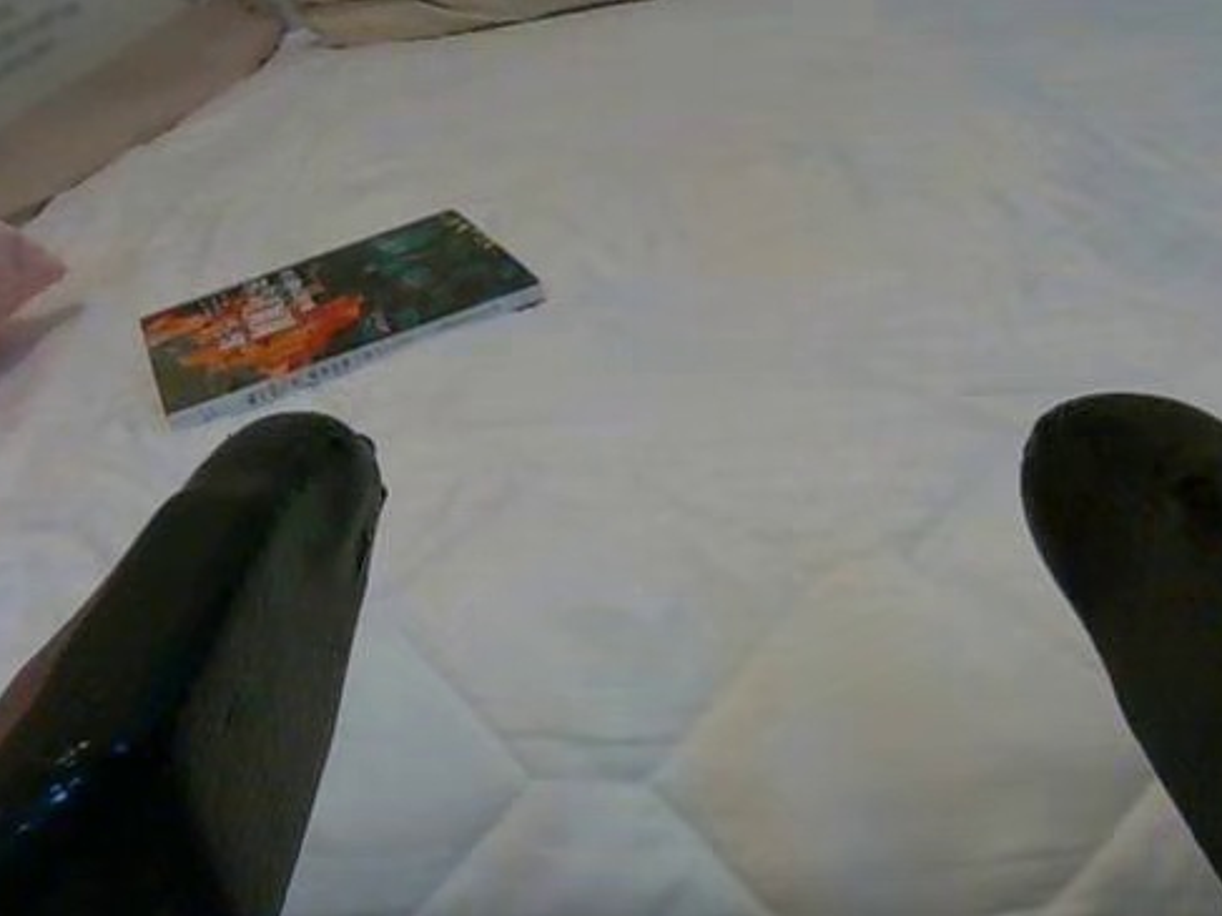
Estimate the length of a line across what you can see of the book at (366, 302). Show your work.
Real size ≈ 19.7 cm
Endpoints: (157, 377), (505, 253)
Size in pixels = √((505 - 157)² + (377 - 253)²) = 369 px
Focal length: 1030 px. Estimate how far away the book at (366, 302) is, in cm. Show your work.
Depth = focal length × real size / size in pixels = 1030 × 19.7 / 369 = 55.0 cm
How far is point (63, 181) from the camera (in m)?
0.925
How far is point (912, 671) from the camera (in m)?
0.319
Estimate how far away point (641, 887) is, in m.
0.299
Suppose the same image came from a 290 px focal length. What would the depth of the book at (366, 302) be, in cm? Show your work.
Depth = focal length × real size / size in pixels = 290 × 19.7 / 369 = 15.5 cm
